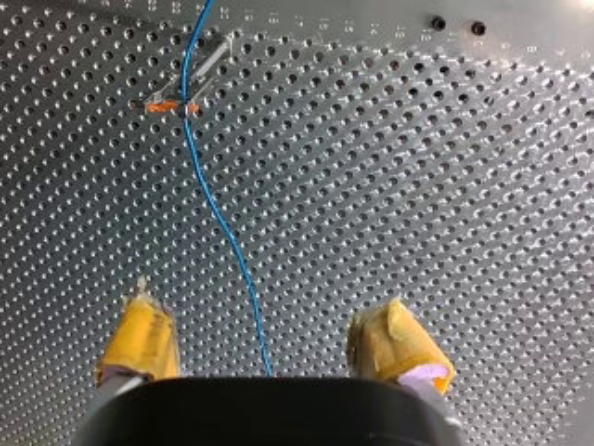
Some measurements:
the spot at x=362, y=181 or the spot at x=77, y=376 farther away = The spot at x=77, y=376.
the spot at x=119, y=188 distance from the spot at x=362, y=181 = 24 centimetres.
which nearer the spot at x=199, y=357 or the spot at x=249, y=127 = The spot at x=249, y=127.
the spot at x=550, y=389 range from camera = 61 centimetres.
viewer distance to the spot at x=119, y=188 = 54 centimetres.
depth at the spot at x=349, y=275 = 57 centimetres.
